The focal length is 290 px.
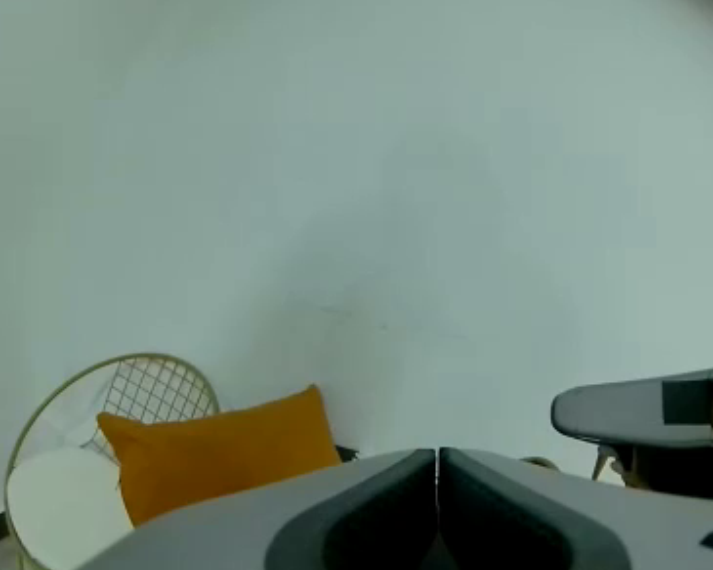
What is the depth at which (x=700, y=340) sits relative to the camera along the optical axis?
1.418 ft

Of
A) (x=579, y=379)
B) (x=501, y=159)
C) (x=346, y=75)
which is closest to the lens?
(x=579, y=379)

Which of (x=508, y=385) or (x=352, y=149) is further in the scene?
(x=352, y=149)

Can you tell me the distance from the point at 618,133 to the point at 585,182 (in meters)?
0.211

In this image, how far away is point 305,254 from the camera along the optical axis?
67.7 centimetres

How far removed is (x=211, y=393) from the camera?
680 mm

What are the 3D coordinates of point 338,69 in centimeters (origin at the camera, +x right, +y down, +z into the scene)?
(-7.3, -56.8, 71.5)

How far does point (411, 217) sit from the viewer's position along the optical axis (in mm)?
641

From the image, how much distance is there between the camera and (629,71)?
546 mm

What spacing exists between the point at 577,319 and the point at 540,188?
0.323 metres

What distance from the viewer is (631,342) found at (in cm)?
49.0

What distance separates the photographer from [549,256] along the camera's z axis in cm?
56.6

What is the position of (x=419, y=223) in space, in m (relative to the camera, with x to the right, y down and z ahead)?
(0.133, -0.137, 0.636)

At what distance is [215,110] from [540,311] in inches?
38.55

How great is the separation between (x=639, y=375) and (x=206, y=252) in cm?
109.7

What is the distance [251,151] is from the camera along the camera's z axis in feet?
2.391

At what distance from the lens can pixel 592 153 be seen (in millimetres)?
561

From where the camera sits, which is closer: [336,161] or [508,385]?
[508,385]

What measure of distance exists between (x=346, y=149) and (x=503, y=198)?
381 millimetres

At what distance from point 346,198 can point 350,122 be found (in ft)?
0.657

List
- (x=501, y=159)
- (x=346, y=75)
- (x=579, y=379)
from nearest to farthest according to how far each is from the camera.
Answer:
(x=579, y=379)
(x=501, y=159)
(x=346, y=75)

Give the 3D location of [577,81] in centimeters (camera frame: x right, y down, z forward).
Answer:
(56.5, -59.7, 58.5)
